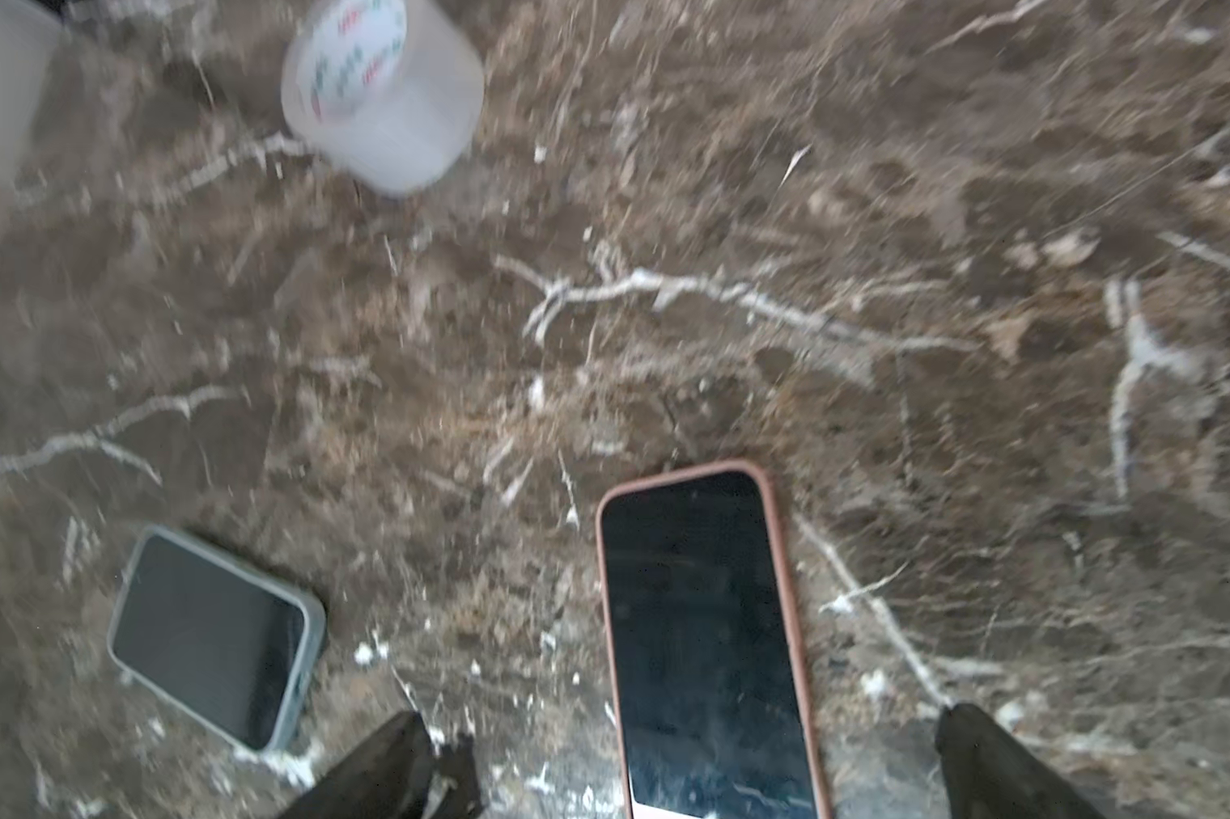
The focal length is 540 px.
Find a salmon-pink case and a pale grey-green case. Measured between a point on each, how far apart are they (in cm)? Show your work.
Salmon-pink case: at (718, 684), depth ≈ 20.0 cm
Pale grey-green case: at (216, 635), depth ≈ 29.0 cm
Offset in the image plane ≈ 26.4 cm
Depth offset = 29.0 - 20.0 = 9.0 cm
Straight-line distance = √(offset in the image plane² + depth offset²) = √(26.4² + 9.0²) = 27.9 cm
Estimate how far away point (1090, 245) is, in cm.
19.2
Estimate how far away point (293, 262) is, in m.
0.338
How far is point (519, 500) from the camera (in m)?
0.252
